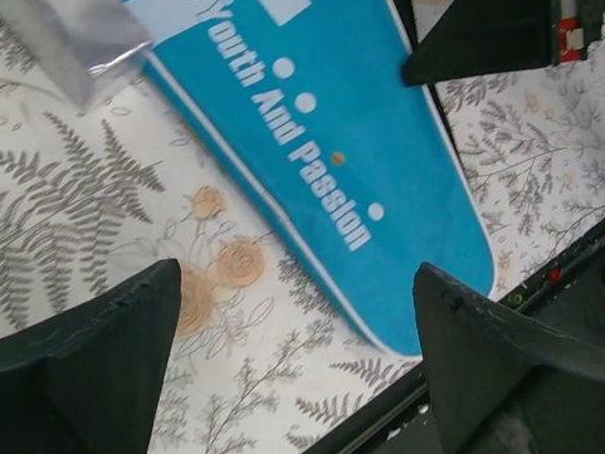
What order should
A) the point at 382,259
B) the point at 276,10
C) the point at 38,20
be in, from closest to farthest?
the point at 38,20 → the point at 276,10 → the point at 382,259

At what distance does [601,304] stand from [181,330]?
32.7cm

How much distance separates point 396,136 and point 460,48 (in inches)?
2.43

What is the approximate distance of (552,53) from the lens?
0.236 metres

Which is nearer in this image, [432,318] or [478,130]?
[432,318]

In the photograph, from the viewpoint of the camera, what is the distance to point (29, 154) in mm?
246

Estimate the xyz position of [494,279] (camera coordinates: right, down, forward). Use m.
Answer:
(0.136, 0.037, 0.347)

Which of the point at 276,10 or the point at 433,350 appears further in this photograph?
the point at 276,10

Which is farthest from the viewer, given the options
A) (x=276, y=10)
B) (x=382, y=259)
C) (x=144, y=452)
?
(x=382, y=259)

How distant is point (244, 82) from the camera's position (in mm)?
266

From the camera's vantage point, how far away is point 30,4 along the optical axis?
8.36 inches

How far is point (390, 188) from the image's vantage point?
0.981 ft

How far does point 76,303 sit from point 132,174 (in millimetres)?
73

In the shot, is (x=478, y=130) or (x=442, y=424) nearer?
(x=442, y=424)

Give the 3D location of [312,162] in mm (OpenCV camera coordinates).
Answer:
(6, -37, 281)

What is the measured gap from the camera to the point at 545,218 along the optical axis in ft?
1.243

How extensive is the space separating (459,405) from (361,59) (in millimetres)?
232

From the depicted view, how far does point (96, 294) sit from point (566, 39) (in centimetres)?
26.5

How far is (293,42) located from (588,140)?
0.277m

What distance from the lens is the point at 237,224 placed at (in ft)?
0.934

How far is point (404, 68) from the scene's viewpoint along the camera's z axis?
0.951 feet

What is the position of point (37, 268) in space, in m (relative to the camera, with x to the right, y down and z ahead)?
(-0.133, 0.021, 0.244)

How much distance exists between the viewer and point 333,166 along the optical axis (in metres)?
0.286
